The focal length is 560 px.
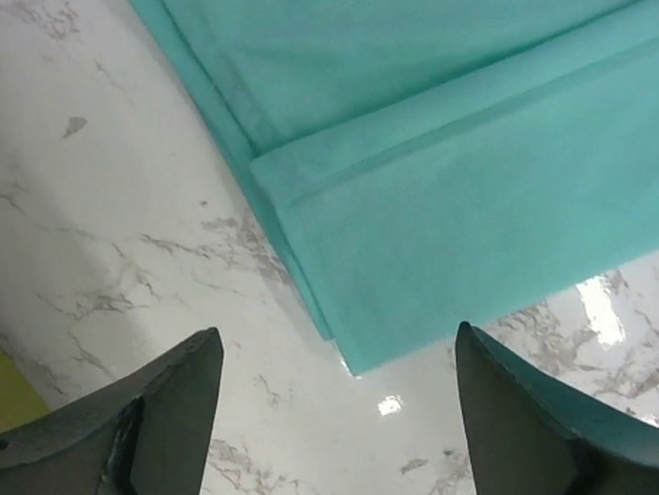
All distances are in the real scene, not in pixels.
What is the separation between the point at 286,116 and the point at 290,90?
0.035 feet

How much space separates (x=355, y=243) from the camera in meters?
0.247

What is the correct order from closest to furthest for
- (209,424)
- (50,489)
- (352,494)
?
(50,489) → (209,424) → (352,494)

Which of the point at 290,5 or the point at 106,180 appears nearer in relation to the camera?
the point at 290,5

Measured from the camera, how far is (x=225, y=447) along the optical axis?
284 millimetres

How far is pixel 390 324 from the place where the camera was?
10.30 inches

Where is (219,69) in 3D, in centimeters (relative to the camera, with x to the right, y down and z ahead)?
(-4.5, -7.2, 23.2)

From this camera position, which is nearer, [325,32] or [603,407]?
[603,407]

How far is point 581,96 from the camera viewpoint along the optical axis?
234 mm

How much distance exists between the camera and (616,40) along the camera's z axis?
227 millimetres

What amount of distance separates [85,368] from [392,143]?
181 mm

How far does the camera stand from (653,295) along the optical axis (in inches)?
10.22

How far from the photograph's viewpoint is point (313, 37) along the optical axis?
0.753 feet

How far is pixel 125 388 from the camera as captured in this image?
102 mm

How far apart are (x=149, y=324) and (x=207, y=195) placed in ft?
0.227

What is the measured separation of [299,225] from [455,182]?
0.070 m

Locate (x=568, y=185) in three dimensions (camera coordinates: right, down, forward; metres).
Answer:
(0.105, -0.027, 0.244)

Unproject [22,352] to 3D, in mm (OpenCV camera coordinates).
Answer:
(-148, 51, 270)

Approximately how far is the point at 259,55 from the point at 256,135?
1.26 inches

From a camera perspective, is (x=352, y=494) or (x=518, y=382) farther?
(x=352, y=494)

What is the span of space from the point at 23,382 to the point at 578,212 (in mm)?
259

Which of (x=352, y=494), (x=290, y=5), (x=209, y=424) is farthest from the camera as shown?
(x=352, y=494)

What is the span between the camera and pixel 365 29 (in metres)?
0.229
